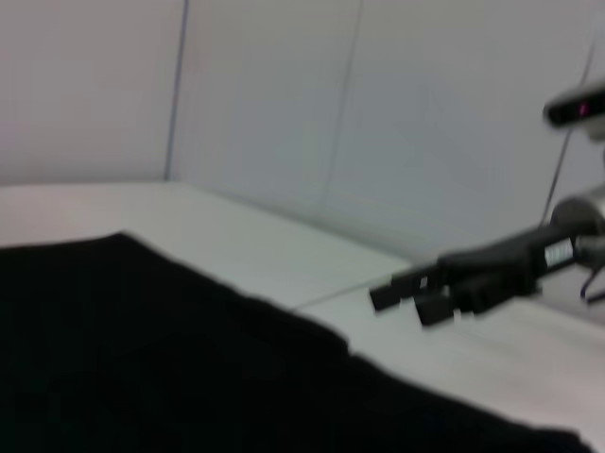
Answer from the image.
Q: Which is more close to camera, the spot at pixel (570, 349) or the spot at pixel (566, 414)? Reply in plain English.
A: The nearer one is the spot at pixel (566, 414).
Q: Looking at this photo, what's the depth of the spot at pixel (233, 108)? Round it. Reply in plain English.
A: I'd estimate 45 inches.
Q: The spot at pixel (160, 430): more than 9 inches from the lens or not? Return a boolean.
A: true
Q: how far the spot at pixel (333, 435) from the spot at pixel (160, 430)
Round it. Reply in plain English.
A: Around 5 inches.
Q: what depth is the spot at pixel (267, 41) at
Round it. Reply in plain English.
A: It's 43 inches away.
Q: Range to the spot at pixel (333, 435)? Round it. Reply in plain English.
A: 17 inches, roughly.
